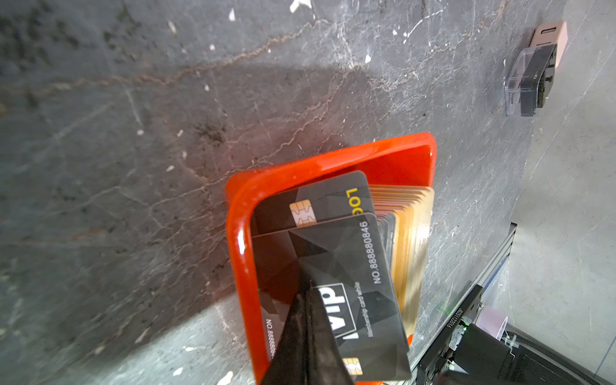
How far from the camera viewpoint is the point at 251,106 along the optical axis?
86 millimetres

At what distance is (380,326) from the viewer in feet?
0.313

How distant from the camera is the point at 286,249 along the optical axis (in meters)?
0.087

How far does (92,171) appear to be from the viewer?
64 mm

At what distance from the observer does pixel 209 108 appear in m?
0.078

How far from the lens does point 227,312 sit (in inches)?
3.97

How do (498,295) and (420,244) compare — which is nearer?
(420,244)

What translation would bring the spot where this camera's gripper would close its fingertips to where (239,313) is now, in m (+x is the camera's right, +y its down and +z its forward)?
(-0.033, 0.009, 0.011)

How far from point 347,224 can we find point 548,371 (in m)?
0.381

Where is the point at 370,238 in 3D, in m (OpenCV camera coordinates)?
(0.024, 0.020, 0.084)

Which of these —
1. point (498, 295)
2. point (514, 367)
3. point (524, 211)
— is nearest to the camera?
point (514, 367)

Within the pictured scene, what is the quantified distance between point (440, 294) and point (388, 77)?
0.923ft

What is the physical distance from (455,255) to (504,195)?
186 millimetres

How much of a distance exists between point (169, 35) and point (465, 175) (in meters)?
0.282

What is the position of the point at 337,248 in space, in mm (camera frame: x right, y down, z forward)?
(12, 24, 85)

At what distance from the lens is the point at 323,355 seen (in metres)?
0.062

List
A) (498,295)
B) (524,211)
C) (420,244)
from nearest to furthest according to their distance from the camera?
(420,244)
(524,211)
(498,295)

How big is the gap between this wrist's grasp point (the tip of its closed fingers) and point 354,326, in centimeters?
2.4

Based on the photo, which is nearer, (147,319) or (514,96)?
(147,319)

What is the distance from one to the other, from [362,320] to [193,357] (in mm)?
77

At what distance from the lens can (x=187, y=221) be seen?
0.082 meters

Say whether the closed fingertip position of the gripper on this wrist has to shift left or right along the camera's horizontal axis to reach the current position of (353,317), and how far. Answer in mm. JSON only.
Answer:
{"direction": "right", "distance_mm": 21}

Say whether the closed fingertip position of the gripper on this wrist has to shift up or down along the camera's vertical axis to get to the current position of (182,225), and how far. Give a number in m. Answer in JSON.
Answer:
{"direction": "up", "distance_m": 0.036}

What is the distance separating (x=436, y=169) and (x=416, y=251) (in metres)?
0.119

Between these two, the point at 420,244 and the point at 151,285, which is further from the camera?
the point at 420,244

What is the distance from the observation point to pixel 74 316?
0.069 metres

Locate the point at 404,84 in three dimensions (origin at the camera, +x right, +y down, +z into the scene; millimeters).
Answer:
(63, -60, 140)
